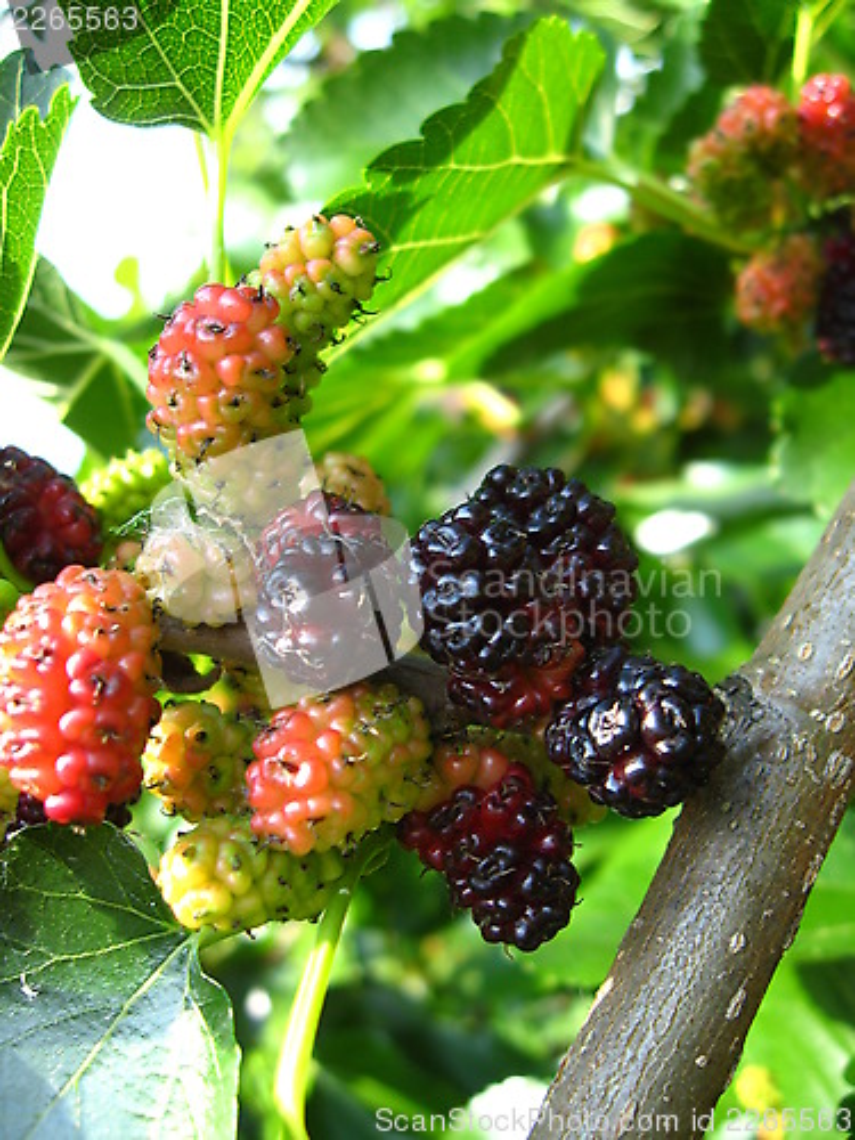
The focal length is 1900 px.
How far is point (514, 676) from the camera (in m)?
0.201
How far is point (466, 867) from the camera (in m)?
0.208
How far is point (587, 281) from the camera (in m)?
0.315
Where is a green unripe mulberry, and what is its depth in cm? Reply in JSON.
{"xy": [242, 878], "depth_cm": 19.9}
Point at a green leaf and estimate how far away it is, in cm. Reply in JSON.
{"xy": [477, 158], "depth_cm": 25.5}
